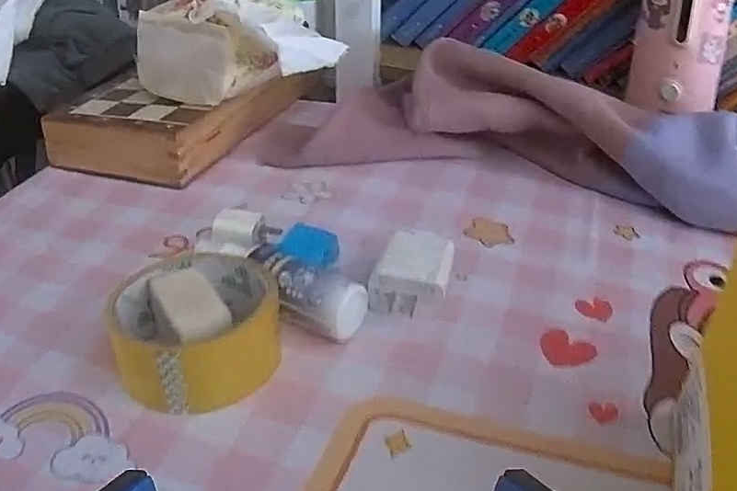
Query: Which side of the frame, left or right, holds the beige eraser block at (187, 305)?
Result: left
Query: To slip past the beige eraser block at (187, 305) without contact, should the gripper travel along the right or left part of the frame?
Result: right
